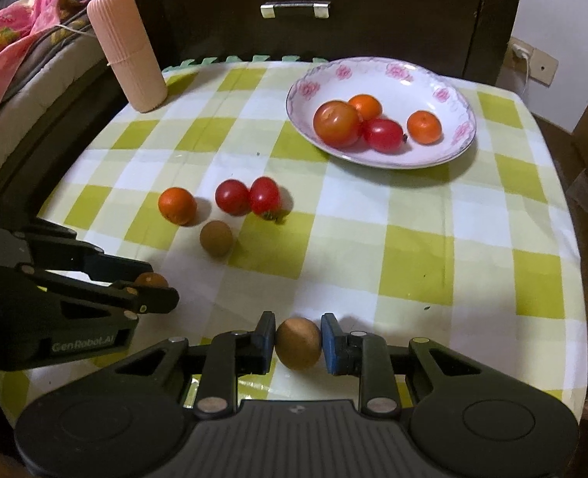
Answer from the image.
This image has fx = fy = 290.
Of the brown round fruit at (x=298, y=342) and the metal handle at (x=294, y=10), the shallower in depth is the brown round fruit.
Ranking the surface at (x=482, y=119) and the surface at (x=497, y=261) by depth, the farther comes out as the surface at (x=482, y=119).
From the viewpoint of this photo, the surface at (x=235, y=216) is 234 mm away.
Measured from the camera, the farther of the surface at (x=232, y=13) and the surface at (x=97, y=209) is the surface at (x=232, y=13).
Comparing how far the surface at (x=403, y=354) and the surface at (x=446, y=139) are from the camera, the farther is the surface at (x=446, y=139).
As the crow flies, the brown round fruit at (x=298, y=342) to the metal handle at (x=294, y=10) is 370 mm.
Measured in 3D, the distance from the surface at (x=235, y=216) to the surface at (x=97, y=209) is 164 mm.
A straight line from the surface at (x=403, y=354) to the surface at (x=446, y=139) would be 224 mm long.
